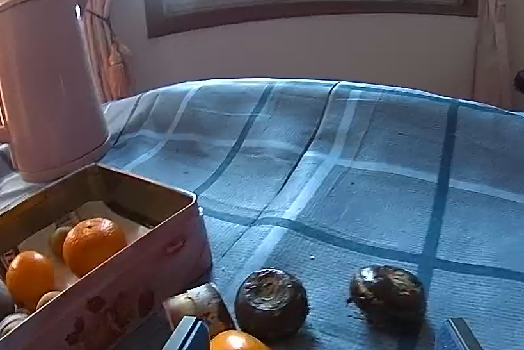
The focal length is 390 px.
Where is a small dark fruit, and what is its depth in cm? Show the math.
Position in the image: (271, 302)
Edges: (239, 288), (304, 321)
Size in the image = √((304 − 239)² + (321 − 288)²) = 73 px
Real size ≈ 3.8 cm
Distance = focal length × real size ÷ size in the image = 390 × 3.8 ÷ 73 = 20.3 cm
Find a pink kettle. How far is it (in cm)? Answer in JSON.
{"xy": [54, 125], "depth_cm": 37.5}
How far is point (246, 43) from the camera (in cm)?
124.1
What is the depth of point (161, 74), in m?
1.102
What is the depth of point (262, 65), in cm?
131.8
